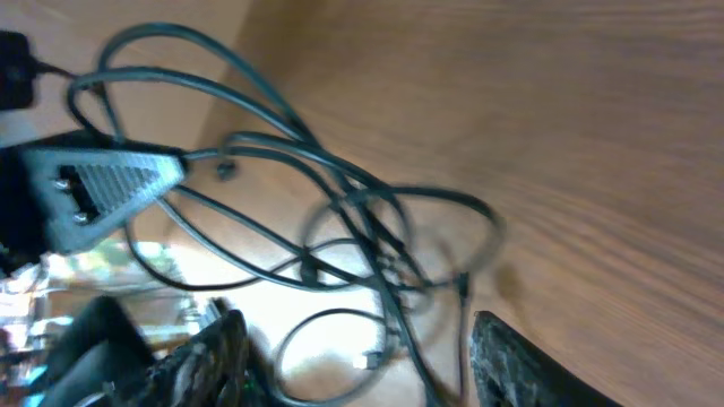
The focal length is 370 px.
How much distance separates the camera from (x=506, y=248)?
303mm

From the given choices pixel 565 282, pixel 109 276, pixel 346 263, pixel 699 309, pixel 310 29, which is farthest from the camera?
pixel 109 276

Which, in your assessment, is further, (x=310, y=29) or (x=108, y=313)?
(x=108, y=313)

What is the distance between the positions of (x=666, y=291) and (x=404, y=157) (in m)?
0.249

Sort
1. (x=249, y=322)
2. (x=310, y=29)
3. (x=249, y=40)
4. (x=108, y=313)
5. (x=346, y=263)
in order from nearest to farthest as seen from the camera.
1. (x=346, y=263)
2. (x=249, y=322)
3. (x=310, y=29)
4. (x=249, y=40)
5. (x=108, y=313)

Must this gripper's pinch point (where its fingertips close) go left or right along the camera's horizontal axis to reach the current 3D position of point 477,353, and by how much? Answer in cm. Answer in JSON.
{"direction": "right", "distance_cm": 2.8}

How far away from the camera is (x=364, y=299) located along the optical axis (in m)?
0.400

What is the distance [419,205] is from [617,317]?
18.8cm

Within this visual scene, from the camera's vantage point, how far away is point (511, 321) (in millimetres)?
288

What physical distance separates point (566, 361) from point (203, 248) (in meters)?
0.651

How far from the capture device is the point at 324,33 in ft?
1.872

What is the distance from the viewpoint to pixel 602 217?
25.9 cm

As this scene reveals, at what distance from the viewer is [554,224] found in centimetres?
28.1

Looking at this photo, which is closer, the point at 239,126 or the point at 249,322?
the point at 249,322

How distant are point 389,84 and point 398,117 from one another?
0.166 feet

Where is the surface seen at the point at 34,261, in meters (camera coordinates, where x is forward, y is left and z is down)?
(0.208, 0.185, 0.034)

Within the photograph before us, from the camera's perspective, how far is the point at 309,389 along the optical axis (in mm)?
432

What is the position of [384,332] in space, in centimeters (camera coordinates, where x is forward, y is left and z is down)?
(37.2, -2.5, 13.3)

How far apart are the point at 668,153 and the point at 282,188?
17.97 inches

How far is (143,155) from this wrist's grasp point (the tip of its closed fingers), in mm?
177

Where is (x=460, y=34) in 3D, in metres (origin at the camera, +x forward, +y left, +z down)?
(0.382, -0.107, -0.175)

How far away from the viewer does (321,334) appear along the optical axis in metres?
0.437

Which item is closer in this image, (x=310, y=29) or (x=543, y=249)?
(x=543, y=249)

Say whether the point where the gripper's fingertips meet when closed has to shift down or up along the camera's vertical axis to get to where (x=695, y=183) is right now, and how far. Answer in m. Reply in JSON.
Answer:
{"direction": "up", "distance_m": 0.046}

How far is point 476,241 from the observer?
0.323 m

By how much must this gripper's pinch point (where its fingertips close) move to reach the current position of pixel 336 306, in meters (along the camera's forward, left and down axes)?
(0.335, 0.026, 0.088)

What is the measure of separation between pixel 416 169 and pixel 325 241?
15.5 cm
